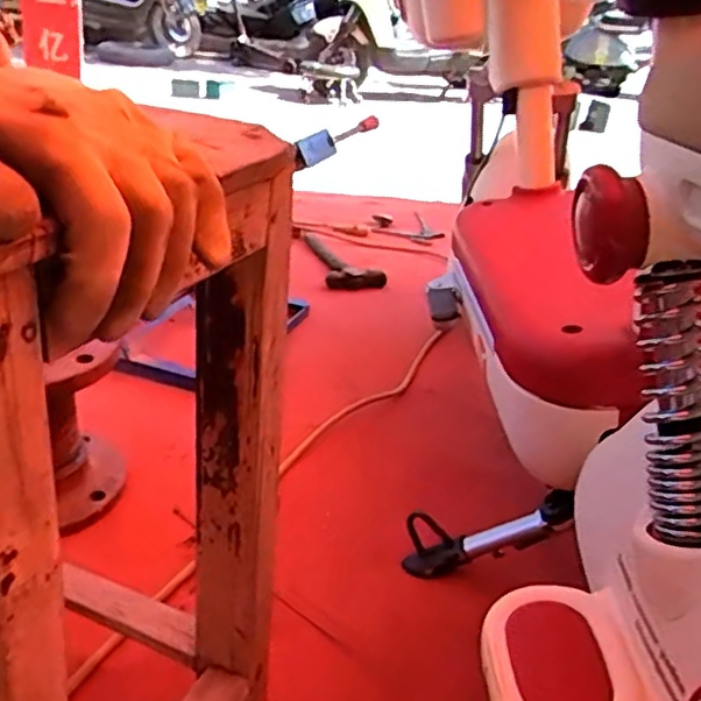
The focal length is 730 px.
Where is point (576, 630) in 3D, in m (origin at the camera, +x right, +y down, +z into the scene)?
(0.151, 0.187, 0.489)

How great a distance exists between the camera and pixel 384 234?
1906 mm

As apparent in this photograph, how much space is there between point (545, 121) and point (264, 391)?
0.79 metres

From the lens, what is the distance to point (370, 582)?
2.629 ft

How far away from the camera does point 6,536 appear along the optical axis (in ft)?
0.84

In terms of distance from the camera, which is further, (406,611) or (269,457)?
(406,611)

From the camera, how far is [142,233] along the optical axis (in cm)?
24.6

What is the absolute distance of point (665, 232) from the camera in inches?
15.65

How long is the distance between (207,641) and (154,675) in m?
0.12

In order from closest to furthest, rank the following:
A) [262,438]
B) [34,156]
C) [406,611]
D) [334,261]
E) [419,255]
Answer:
[34,156], [262,438], [406,611], [334,261], [419,255]

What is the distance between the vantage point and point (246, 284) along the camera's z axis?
41.2cm

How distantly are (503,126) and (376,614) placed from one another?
2.409 ft

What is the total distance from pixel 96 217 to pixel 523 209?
2.856 ft

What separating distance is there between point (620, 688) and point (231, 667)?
26.4cm

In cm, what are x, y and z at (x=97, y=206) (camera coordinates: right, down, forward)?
(-8.0, -4.6, 23.2)

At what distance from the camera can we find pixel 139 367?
3.604 ft

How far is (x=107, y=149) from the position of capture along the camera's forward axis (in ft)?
0.80

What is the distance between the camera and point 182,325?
130.7 cm

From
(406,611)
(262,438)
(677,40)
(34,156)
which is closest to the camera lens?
(34,156)

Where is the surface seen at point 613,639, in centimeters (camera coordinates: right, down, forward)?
(16.8, 18.5, 46.9)

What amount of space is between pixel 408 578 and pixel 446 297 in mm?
383

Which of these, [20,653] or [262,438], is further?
[262,438]

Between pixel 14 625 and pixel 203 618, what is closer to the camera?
pixel 14 625
